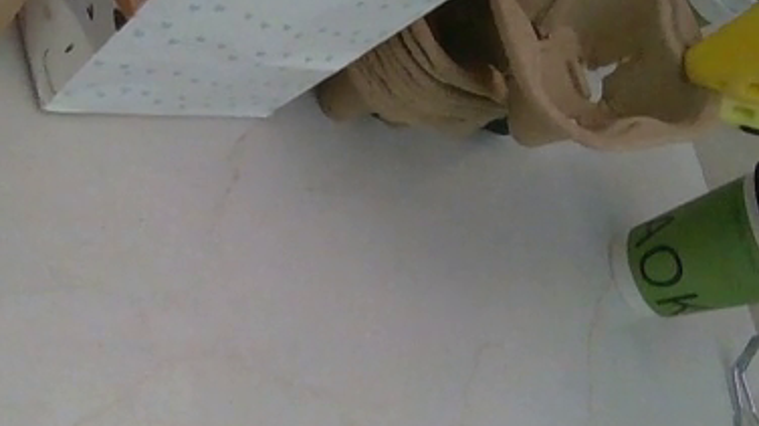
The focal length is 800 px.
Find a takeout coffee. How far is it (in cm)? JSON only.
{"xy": [707, 255], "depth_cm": 48.7}
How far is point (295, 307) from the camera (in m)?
0.337
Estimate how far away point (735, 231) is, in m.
0.470
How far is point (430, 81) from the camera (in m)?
0.336
